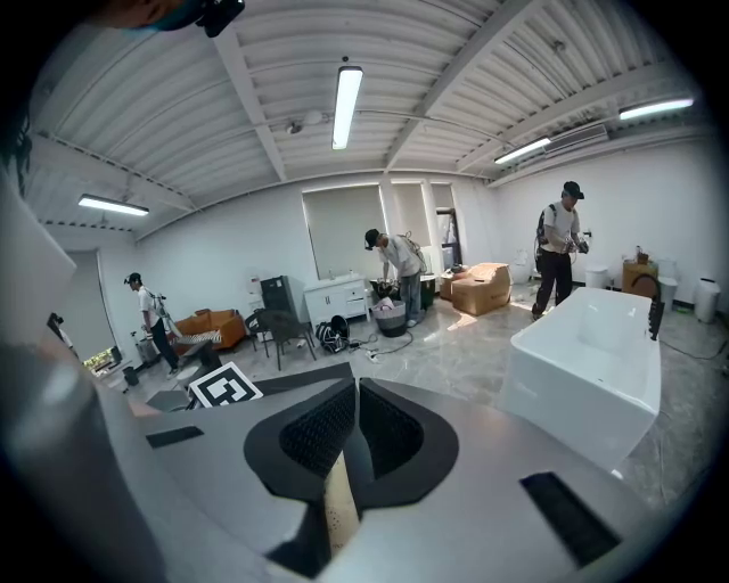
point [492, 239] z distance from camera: 3.65 meters
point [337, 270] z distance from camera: 3.17 meters
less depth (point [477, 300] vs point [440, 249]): point [477, 300]
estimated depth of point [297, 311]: 3.04 meters
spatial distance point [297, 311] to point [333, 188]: 2.39 meters
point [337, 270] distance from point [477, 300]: 2.38 meters
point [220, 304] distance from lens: 2.68 meters
